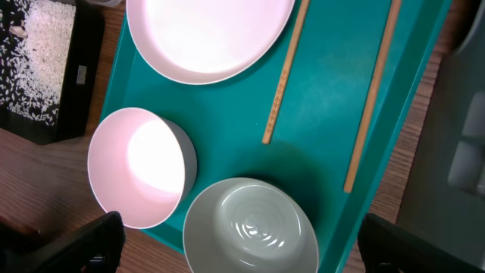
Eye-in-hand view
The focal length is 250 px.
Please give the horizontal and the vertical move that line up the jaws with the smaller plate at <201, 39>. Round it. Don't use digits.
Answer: Left: four centimetres and up: six centimetres
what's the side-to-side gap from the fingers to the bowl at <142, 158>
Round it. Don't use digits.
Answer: Left: twelve centimetres
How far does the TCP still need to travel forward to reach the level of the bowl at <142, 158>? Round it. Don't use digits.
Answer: Eighteen centimetres
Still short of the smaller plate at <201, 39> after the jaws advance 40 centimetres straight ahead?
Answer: No
